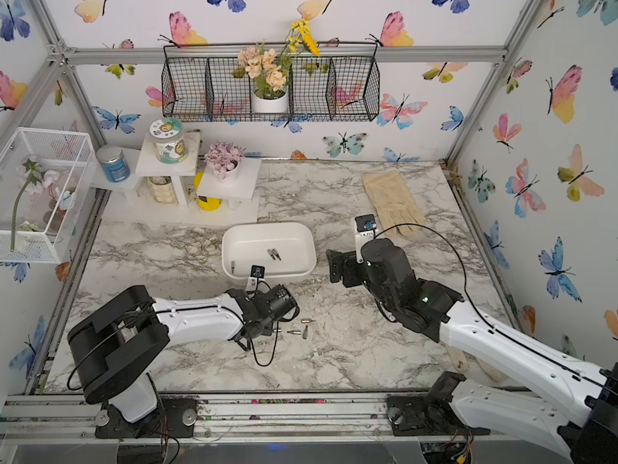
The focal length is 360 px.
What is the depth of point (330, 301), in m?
0.923
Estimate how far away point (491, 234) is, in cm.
106.3
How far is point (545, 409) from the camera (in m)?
0.509
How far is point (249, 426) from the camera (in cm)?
74.6
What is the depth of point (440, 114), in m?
1.130
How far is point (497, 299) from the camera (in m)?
0.925
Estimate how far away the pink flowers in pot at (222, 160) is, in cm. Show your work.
Physical size ≈ 8.8 cm
Opposite edges: (205, 155), (238, 166)
Size in pixels = √((238 − 205)² + (166 − 155)²) = 35 px
Distance = focal length × physical size / size in pixels = 360 × 8.8 / 35 = 90.5 cm
